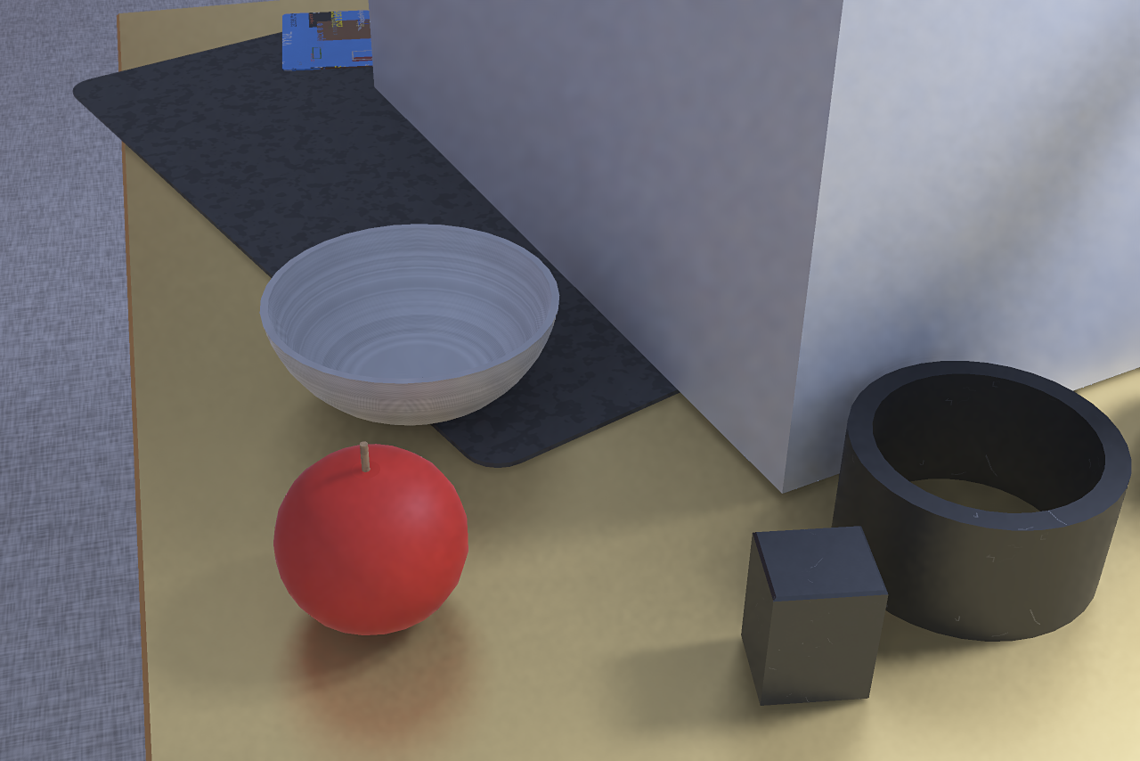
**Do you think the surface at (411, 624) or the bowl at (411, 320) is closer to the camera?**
the surface at (411, 624)

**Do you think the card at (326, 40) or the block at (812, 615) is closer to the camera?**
the block

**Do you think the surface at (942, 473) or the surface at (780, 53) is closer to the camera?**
the surface at (780, 53)

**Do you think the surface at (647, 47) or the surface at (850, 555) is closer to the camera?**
the surface at (850, 555)

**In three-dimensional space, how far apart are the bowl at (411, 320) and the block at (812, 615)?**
about 246 millimeters

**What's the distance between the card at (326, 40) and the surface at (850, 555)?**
about 551 millimeters

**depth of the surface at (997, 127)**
about 490 millimeters

